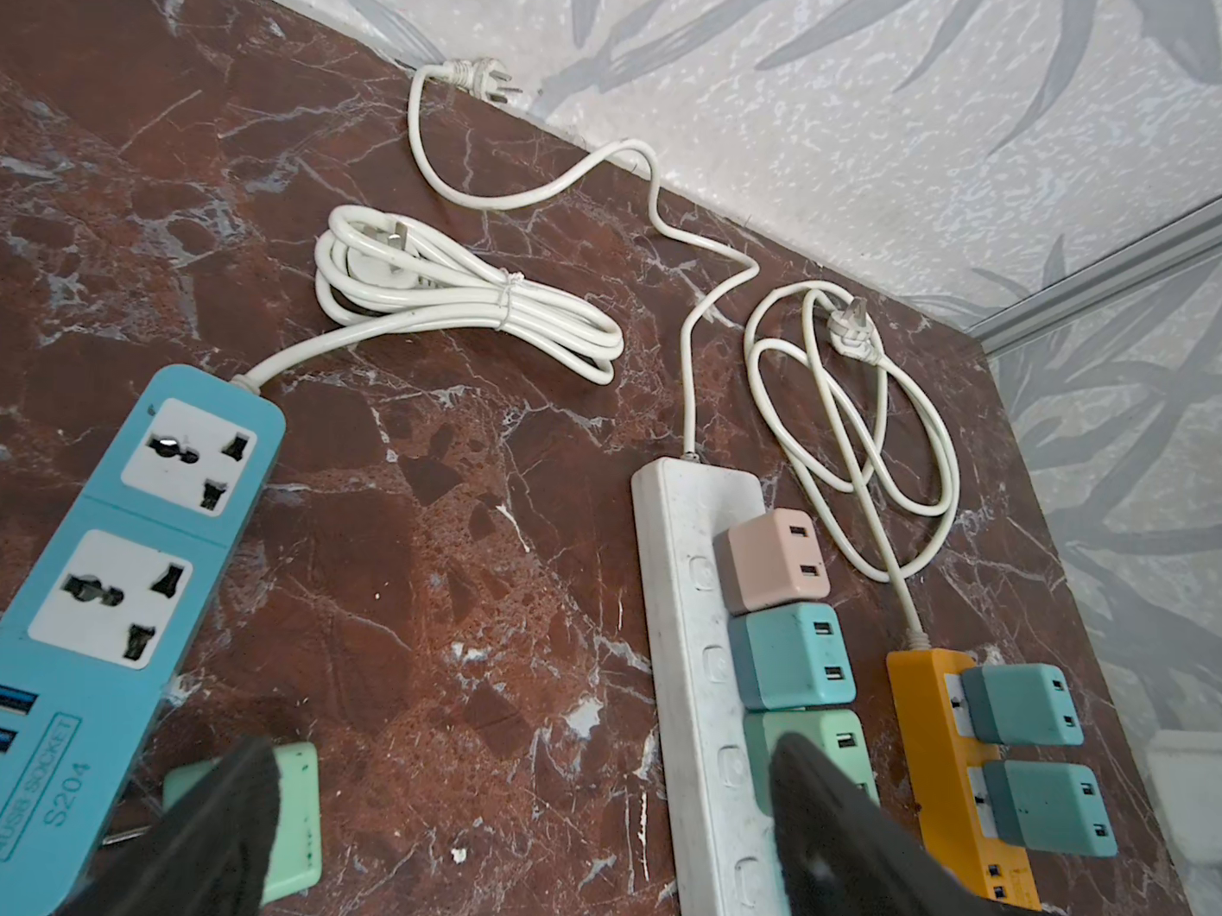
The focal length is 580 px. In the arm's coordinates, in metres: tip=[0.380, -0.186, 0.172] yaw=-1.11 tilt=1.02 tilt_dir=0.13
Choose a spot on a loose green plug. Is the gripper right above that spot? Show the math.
Loose green plug: at (299, 806)
Where the gripper would land: (316, 766)
Gap right in the image ≈ -0.009 m
Gap up in the image ≈ -0.011 m
Image right, in the arm's axes = (cos(yaw), sin(yaw)) = (cos(-1.11), sin(-1.11)) = (0.445, -0.896)
Image up, in the arm's axes = (-sin(yaw), cos(yaw)) = (0.896, 0.445)
Move = gap right · image right + gap up · image up = -0.009 · (0.445, -0.896) + (-0.011) · (0.896, 0.445) = (-0.014, 0.003) m
New position = tip + move = (0.380, -0.186) + (-0.014, 0.003) = (0.366, -0.183) m
Length of the move = √((-0.014)² + 0.003²) = 0.014 m
Lined up (within 0.02 m)? 0.014 < 0.02, so yes
